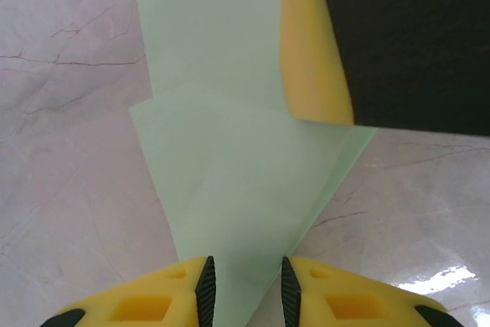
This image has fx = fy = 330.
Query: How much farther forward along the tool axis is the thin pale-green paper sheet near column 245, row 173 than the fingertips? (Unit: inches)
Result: 1 in.
